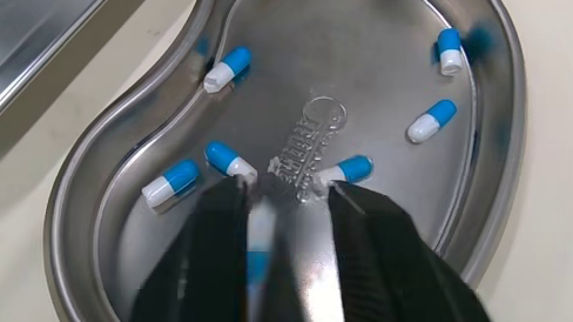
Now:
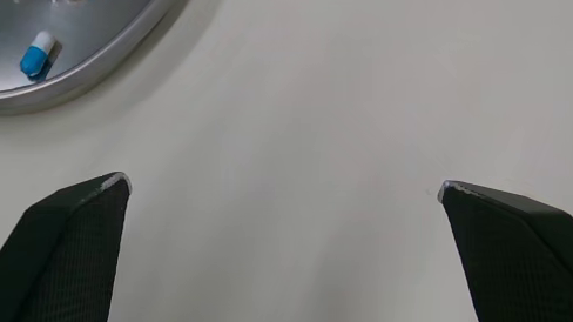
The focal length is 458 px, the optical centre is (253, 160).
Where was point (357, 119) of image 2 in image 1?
out of view
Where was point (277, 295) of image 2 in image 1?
out of view
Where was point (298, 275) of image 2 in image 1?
out of view
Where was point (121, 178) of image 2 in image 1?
on the gripper
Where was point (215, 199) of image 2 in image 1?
out of view
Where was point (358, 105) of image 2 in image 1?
out of view
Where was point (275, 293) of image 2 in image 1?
out of view
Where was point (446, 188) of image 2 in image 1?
on the gripper
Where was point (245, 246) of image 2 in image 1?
out of view
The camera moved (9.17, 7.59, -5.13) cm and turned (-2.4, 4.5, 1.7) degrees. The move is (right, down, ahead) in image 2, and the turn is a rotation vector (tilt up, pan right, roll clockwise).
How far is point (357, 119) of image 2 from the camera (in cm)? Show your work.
Match in image 1: out of view, so can't triangulate
Estimated depth ≈ 19.8 cm
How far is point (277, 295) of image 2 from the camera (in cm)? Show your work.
Match in image 1: out of view, so can't triangulate
Estimated depth ≈ 16.8 cm
